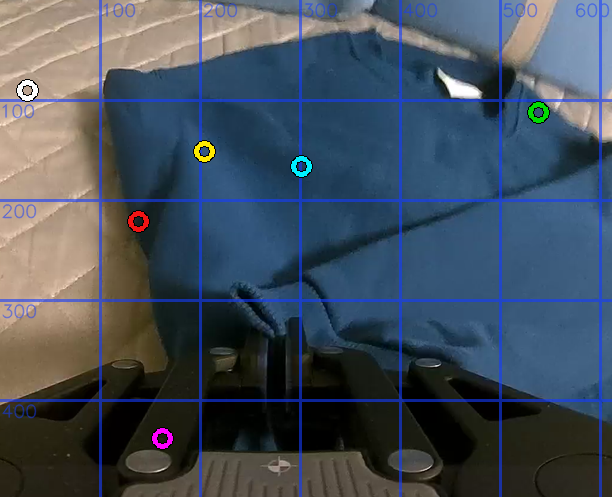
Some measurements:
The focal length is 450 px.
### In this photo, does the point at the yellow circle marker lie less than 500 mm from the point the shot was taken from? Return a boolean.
true

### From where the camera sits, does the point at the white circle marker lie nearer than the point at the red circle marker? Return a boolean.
false

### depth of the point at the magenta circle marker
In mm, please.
Around 64 mm.

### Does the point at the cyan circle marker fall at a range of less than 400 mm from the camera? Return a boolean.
true

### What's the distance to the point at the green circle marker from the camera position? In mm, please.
Close to 384 mm.

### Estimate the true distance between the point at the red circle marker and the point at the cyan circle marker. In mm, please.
Looks like 87 mm.

